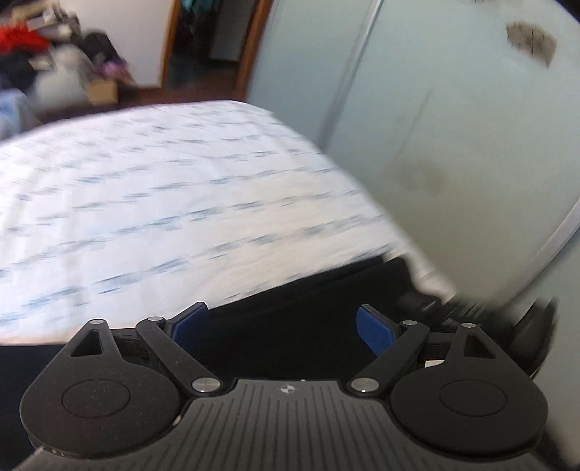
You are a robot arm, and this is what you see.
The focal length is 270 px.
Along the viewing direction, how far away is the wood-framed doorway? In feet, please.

10.2 ft

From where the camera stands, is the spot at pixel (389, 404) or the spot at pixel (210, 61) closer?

The spot at pixel (389, 404)

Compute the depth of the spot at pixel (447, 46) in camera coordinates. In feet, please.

1.4 ft

